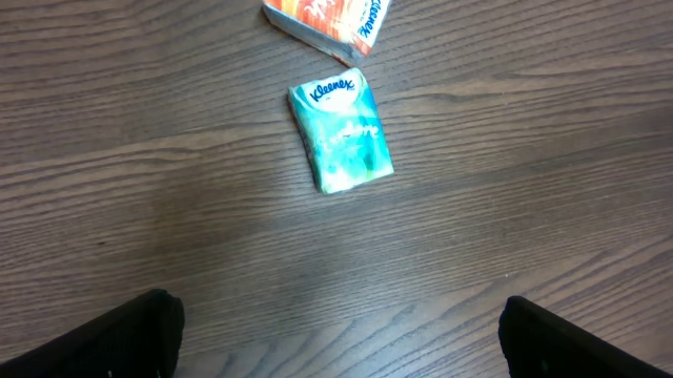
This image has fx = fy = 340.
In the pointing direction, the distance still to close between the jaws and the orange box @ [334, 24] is 170 millimetres.
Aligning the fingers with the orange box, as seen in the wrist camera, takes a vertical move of 72 millimetres up.
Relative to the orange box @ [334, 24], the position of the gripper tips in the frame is lower.
